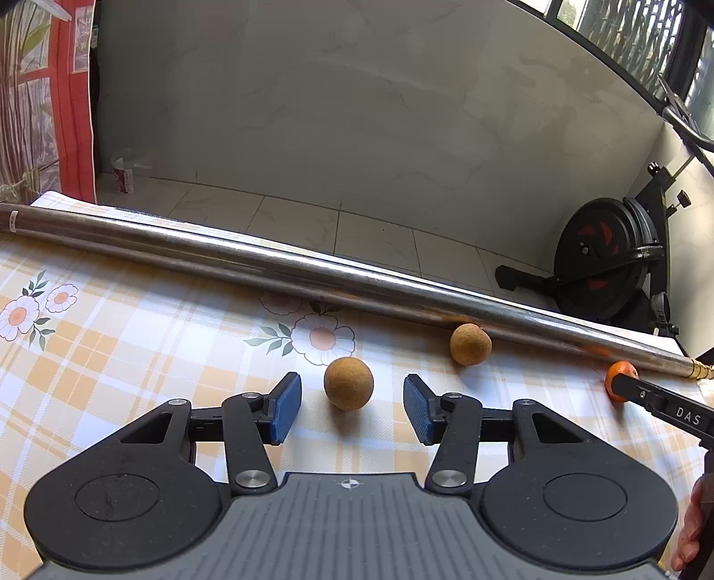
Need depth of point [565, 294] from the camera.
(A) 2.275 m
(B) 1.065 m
B
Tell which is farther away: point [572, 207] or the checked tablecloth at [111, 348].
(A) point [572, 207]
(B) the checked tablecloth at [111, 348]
A
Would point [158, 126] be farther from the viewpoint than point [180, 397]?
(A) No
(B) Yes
B
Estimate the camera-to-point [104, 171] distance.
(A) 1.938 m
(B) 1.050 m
B
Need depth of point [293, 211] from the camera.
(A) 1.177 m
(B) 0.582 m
A
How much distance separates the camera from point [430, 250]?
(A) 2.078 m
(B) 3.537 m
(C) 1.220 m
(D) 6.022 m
C
